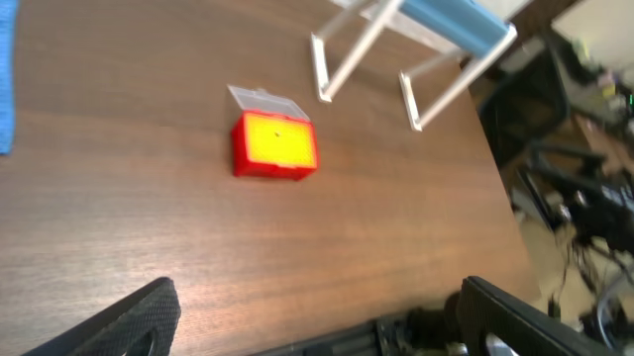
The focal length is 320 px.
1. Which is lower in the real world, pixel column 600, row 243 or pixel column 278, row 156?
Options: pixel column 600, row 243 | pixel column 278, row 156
pixel column 278, row 156
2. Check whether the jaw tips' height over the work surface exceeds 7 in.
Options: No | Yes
Yes
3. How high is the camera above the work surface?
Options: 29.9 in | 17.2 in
17.2 in
